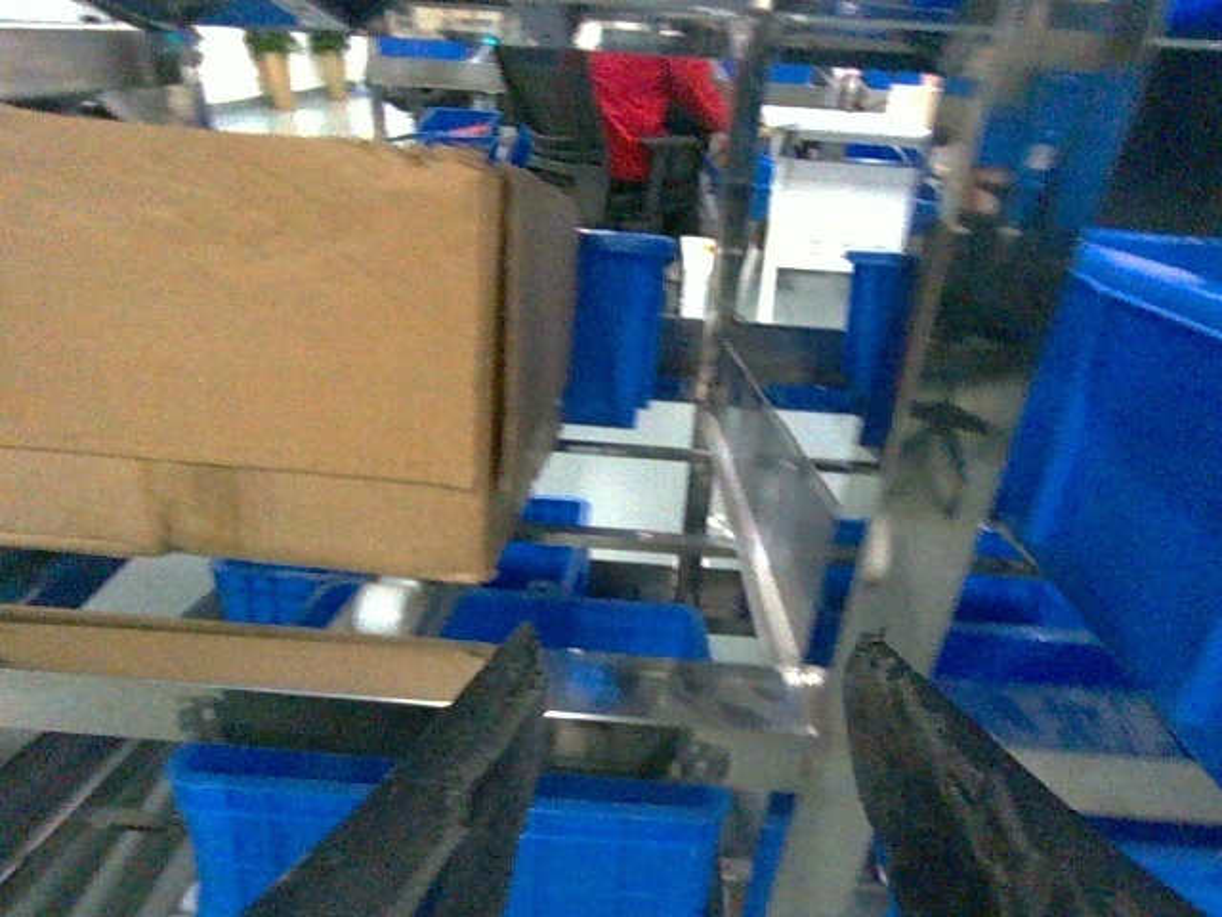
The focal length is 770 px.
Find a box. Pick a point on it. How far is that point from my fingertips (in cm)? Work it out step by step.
Where the fingertips would meet: at (692, 647), depth ≈ 10.1 cm
Box: at (251, 344), depth ≈ 32.5 cm
Forward = object depth - fingertip depth = 32.5 - 10.1 = 22.4 cm
Right of the fingertips ≈ -16.8 cm
Down from the fingertips ≈ -7.8 cm
Distance = √(forward² + right² + down²) = √(22.4² + (-16.8)² + (-7.8)²) = 29.1 cm
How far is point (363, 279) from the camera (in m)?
0.315
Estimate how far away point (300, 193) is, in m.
0.304
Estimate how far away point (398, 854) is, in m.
0.061
